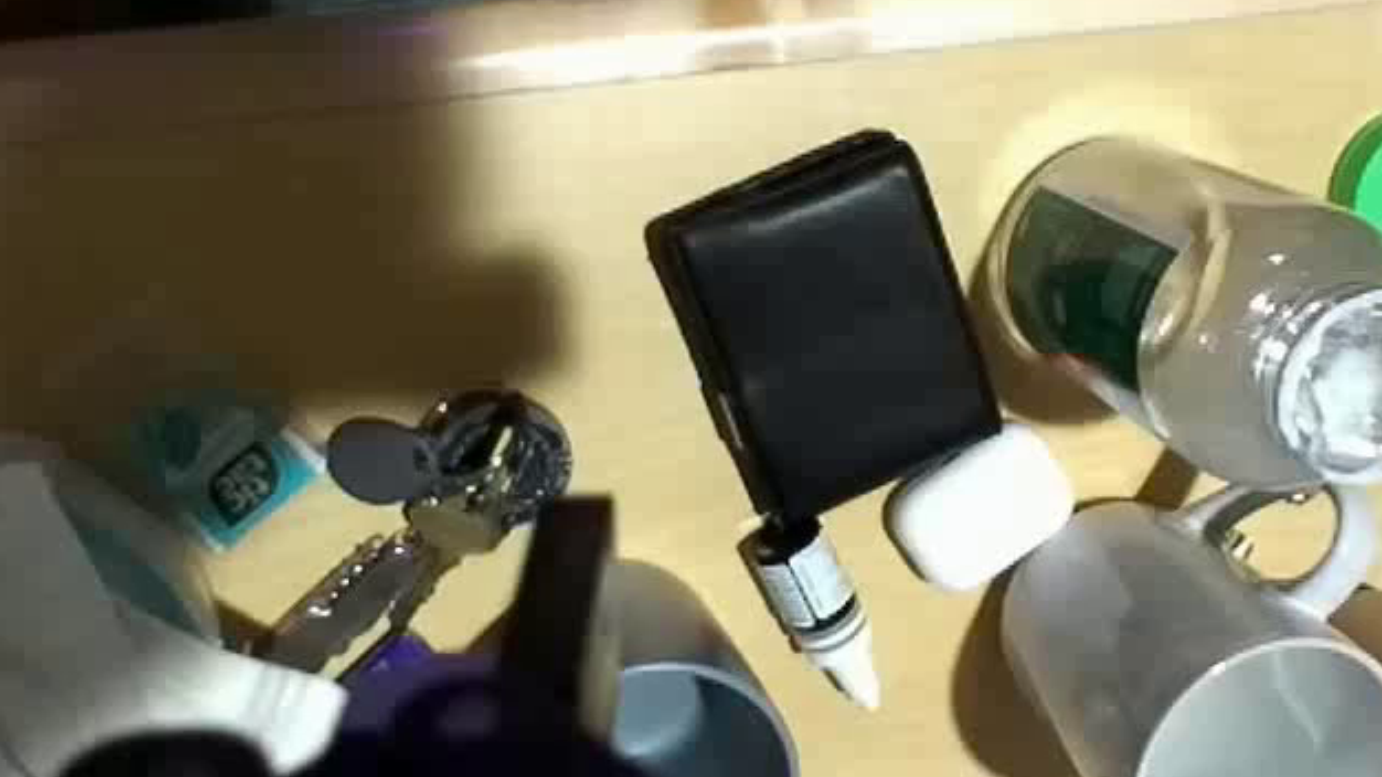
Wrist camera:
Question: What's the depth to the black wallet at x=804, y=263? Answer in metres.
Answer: 0.499m

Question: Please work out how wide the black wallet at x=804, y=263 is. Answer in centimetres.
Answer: 8.7cm

